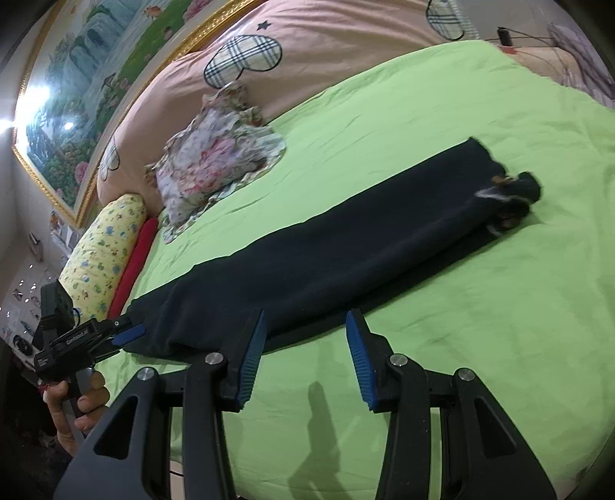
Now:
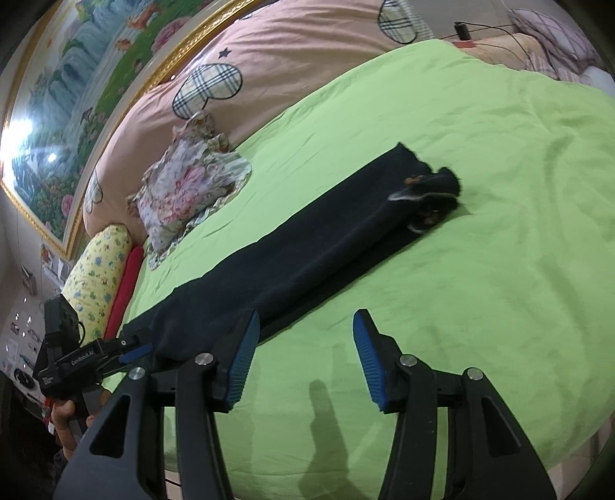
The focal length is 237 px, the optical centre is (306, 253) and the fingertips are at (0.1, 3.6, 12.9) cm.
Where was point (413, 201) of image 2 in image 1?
[501, 201]
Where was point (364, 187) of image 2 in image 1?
[439, 177]
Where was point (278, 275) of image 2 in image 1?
[335, 263]
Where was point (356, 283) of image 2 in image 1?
[432, 281]
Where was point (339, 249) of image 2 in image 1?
[420, 241]
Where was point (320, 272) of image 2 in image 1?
[396, 264]
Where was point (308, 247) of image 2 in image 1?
[374, 235]
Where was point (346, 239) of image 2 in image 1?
[429, 230]
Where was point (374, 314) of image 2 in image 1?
[452, 318]
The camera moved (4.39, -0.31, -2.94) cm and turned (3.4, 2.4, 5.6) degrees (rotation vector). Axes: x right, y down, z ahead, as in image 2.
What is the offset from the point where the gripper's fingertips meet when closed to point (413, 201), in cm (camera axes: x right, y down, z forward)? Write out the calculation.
Match in image 1: (501, 201)
Lens distortion: too large to triangulate
Depth by eye ~ 15.0 cm
Right of the camera ~ 7.4 cm
Down from the camera ~ -3.6 cm
From the fingertips = (right, down, depth) - fingertips = (7.4, -3.6, 15.0) - (0.1, 3.6, 12.9) = (7.3, -7.2, 2.1) cm
Would the fingertips close on that exact spot? no
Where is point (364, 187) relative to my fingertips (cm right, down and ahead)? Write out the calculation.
Match in image 1: (439, 177)
Lens distortion: too large to triangulate
Depth by eye ~ 20.5 cm
Right of the camera ~ 5.3 cm
Down from the camera ~ -6.0 cm
From the fingertips = (right, down, depth) - fingertips = (5.3, -6.0, 20.5) - (0.1, 3.6, 12.9) = (5.2, -9.6, 7.6) cm
Would the fingertips close on that exact spot? no
